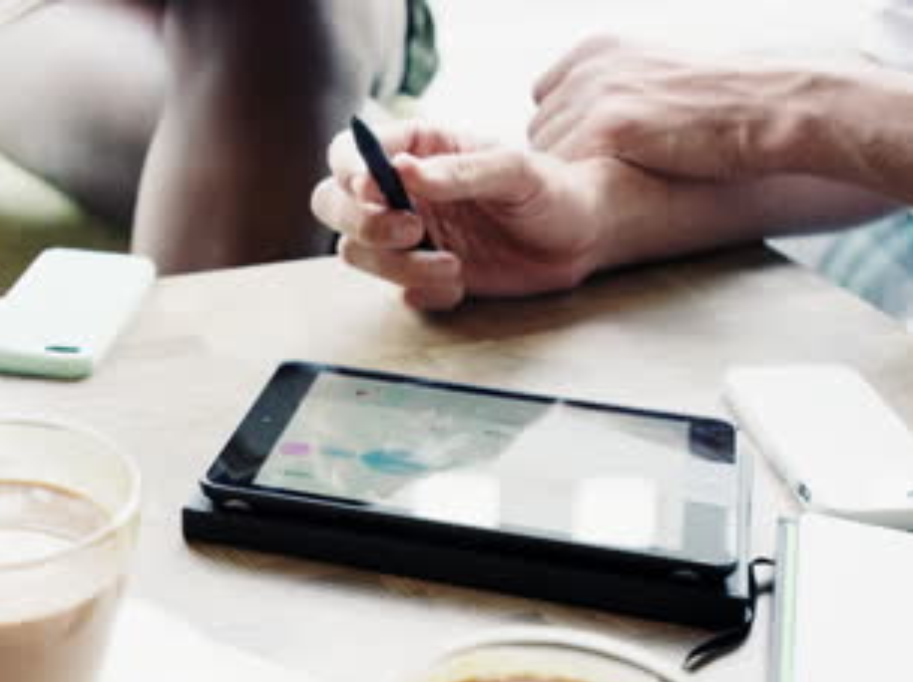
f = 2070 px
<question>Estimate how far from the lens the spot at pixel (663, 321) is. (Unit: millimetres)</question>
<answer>1016 millimetres</answer>
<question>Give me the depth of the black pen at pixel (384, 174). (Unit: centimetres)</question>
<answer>101.5 centimetres</answer>
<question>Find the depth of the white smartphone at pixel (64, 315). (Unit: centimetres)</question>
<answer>100.0 centimetres</answer>
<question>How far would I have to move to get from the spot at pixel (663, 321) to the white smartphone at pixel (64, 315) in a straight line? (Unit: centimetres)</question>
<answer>29.4 centimetres</answer>
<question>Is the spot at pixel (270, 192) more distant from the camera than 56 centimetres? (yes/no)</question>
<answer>yes</answer>
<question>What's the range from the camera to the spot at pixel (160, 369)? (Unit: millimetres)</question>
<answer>973 millimetres</answer>
